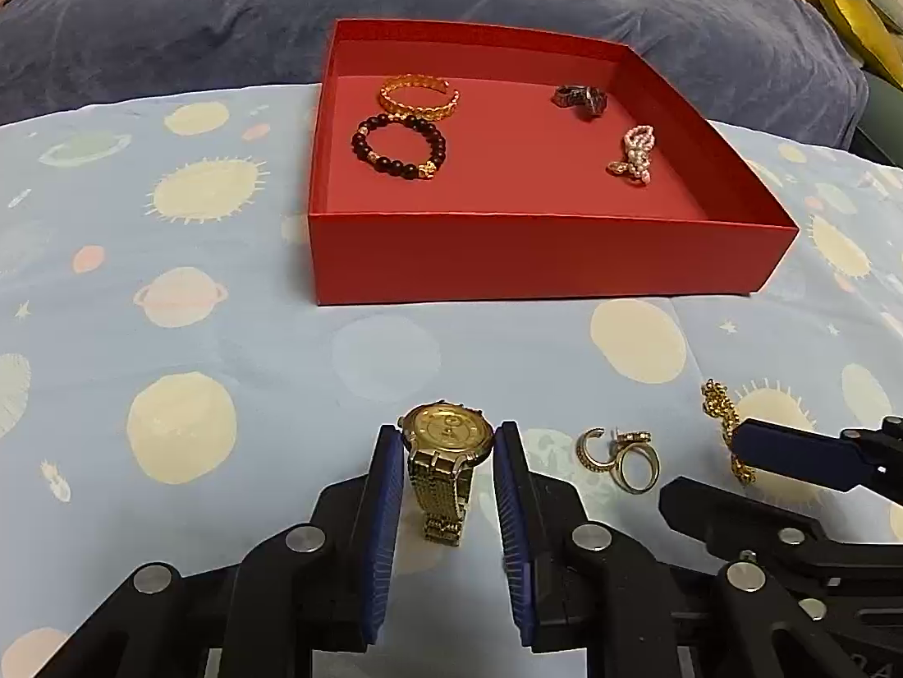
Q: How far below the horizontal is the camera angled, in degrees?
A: about 52 degrees
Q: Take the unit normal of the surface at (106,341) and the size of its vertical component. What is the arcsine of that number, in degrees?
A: about 90 degrees
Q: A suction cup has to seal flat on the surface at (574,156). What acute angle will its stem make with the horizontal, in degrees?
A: about 89 degrees
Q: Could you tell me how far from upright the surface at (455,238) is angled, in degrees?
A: about 1 degree
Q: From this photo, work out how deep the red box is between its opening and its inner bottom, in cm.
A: about 4.7cm
